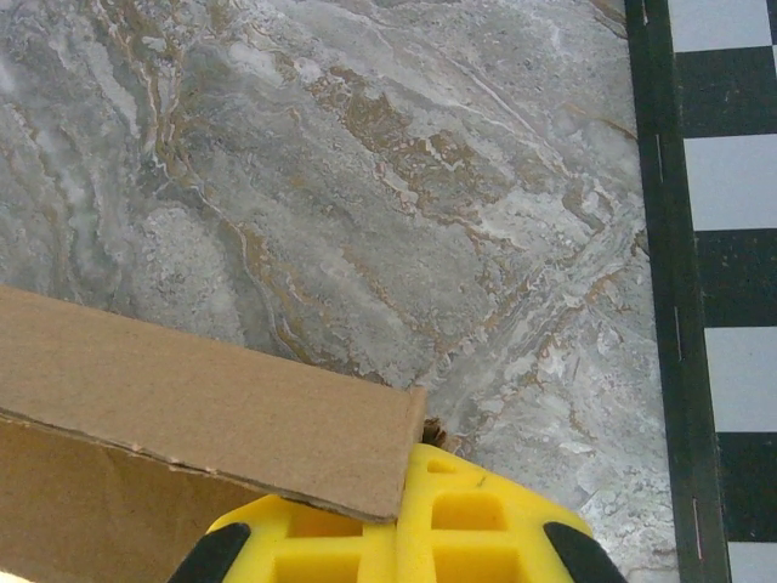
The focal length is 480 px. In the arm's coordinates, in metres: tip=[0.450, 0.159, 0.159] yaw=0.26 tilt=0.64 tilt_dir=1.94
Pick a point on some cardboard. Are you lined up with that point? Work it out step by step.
Cardboard: pixel (141, 430)
Spot straight below the gripper: (417, 421)
Error right in the image: about -0.037 m
Error up in the image: about 0.011 m
Image right, in the arm's axes = (cos(yaw), sin(yaw)) = (cos(0.26), sin(0.26)) = (0.966, 0.257)
Image up, in the arm's axes = (-sin(yaw), cos(yaw)) = (-0.257, 0.966)
Move = error right * image right + error up * image up = -0.037 * (0.966, 0.257) + 0.011 * (-0.257, 0.966) = (-0.039, 0.001) m
Target = tip + move = (0.450, 0.159) + (-0.039, 0.001) = (0.411, 0.160) m
Length of the move = sqrt((-0.039)^2 + 0.001^2) = 0.039 m
Lined up (within 0.02 m)? 0.039 >= 0.02, so no
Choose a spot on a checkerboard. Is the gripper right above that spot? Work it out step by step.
Checkerboard: pixel (702, 54)
Spot straight below the gripper: (417, 421)
Error right in the image: about 0.128 m
Error up in the image: about 0.154 m
Image right, in the arm's axes = (cos(yaw), sin(yaw)) = (cos(0.26), sin(0.26)) = (0.966, 0.257)
Image up, in the arm's axes = (-sin(yaw), cos(yaw)) = (-0.257, 0.966)
Move = error right * image right + error up * image up = 0.128 * (0.966, 0.257) + 0.154 * (-0.257, 0.966) = (0.084, 0.182) m
Target = tip + move = (0.450, 0.159) + (0.084, 0.182) = (0.534, 0.341) m
Length of the move = sqrt(0.084^2 + 0.182^2) = 0.200 m
Lined up (within 0.02 m)? 0.200 >= 0.02, so no
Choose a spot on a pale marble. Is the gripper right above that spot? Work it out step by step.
Pale marble: pixel (384, 191)
Spot straight below the gripper: (417, 421)
Error right in the image: about -0.014 m
Error up in the image: about 0.116 m
Image right, in the arm's axes = (cos(yaw), sin(yaw)) = (cos(0.26), sin(0.26)) = (0.966, 0.257)
Image up, in the arm's axes = (-sin(yaw), cos(yaw)) = (-0.257, 0.966)
Move = error right * image right + error up * image up = -0.014 * (0.966, 0.257) + 0.116 * (-0.257, 0.966) = (-0.043, 0.108) m
Target = tip + move = (0.450, 0.159) + (-0.043, 0.108) = (0.407, 0.267) m
Length of the move = sqrt((-0.043)^2 + 0.108^2) = 0.116 m
Lined up (within 0.02 m)? 0.116 >= 0.02, so no
